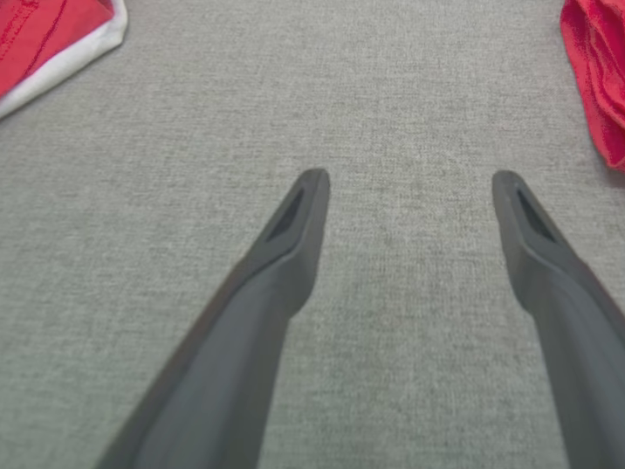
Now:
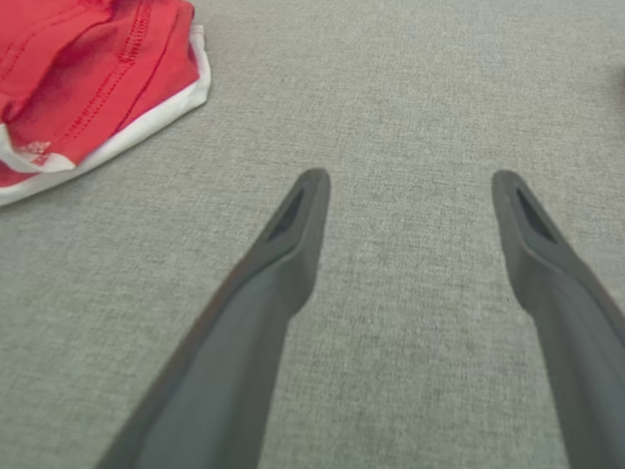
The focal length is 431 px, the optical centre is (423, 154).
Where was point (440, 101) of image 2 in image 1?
[366, 24]
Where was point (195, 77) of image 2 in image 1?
[106, 17]
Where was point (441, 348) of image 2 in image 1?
[361, 247]
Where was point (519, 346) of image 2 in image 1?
[439, 238]
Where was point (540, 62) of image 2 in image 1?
out of view
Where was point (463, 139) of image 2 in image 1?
[389, 56]
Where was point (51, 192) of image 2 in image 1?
out of view
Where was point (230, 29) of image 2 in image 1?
out of view
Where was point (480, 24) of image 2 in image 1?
out of view
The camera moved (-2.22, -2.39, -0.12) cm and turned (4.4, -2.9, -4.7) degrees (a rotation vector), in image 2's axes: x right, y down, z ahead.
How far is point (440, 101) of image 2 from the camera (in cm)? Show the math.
Same point in image 1: (366, 24)
Lens distortion: small
Without the rotation = (366, 24) rotated by (-4.4, 2.9, 4.7) degrees = (398, 57)
Disparity in y = 57 − 101 = -44 px
Pixels from centre = 57 − 154 = -97 px
Depth = (focal length × move down − pixels from centre × move ahead) / disparity = (431 × (-2.39) − (-97) × (-0.12)) / (-44) = (-1030.09 − 11.64) / (-44) = -1041.73 / (-44) = 23.7 cm
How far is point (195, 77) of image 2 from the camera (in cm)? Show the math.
Same point in image 1: (106, 17)
Lens distortion: too large to triangulate
Estimated depth ≈ 22.4 cm
